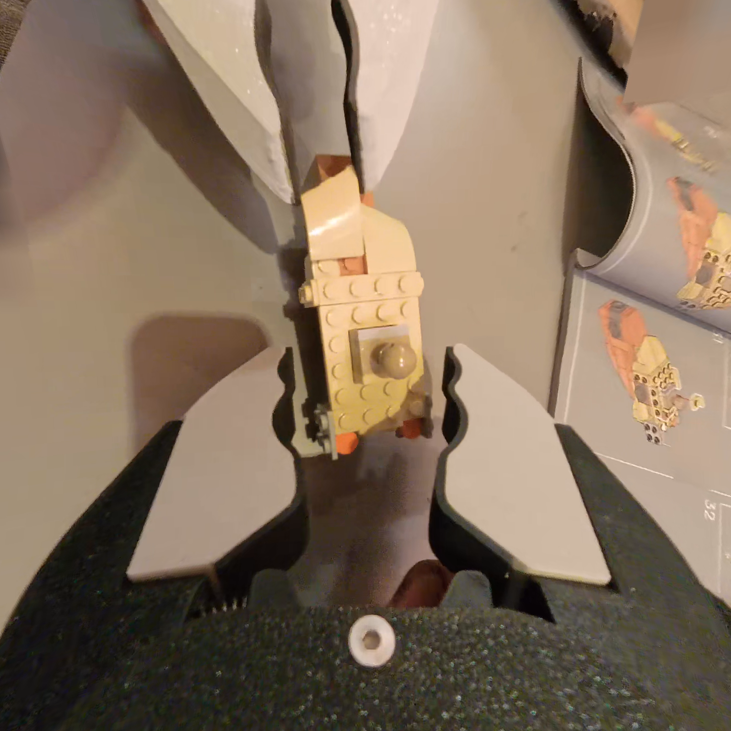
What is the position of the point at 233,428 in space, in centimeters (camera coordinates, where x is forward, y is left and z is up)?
(8.9, 3.0, -1.5)

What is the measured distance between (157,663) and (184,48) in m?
0.118

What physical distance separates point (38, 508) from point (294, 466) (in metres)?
0.104

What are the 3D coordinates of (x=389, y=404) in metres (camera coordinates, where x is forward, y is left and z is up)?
(0.122, -0.008, -0.013)

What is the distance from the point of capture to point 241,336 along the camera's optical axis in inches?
6.01

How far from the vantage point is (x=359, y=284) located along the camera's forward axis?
11.4cm

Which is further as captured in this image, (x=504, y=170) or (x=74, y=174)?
(x=504, y=170)

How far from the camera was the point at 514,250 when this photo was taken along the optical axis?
0.642 ft

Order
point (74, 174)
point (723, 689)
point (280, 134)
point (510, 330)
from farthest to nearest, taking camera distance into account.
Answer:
1. point (510, 330)
2. point (74, 174)
3. point (280, 134)
4. point (723, 689)

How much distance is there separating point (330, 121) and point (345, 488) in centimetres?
16.6

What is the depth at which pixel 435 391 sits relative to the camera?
0.554ft

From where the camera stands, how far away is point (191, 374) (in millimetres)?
145

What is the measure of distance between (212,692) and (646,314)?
24.0 cm

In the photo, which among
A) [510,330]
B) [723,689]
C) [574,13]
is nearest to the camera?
[723,689]

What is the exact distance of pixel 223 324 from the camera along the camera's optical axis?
0.498 feet

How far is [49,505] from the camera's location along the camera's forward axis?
0.125 m

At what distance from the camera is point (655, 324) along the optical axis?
0.204m

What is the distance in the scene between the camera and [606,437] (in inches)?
7.20

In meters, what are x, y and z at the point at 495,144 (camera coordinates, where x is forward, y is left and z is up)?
(0.207, -0.069, 0.117)

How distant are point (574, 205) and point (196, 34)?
0.197m

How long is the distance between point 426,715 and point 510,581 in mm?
27

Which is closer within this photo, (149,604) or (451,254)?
(149,604)
